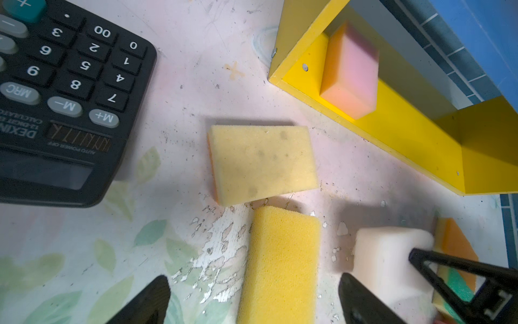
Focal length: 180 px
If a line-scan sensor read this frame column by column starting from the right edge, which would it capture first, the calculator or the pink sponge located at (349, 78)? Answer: the pink sponge
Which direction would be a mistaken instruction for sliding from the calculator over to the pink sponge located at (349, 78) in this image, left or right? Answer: left
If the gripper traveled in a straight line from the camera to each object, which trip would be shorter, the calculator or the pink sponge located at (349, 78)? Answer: the calculator
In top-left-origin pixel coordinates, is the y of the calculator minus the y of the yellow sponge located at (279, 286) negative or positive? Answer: negative
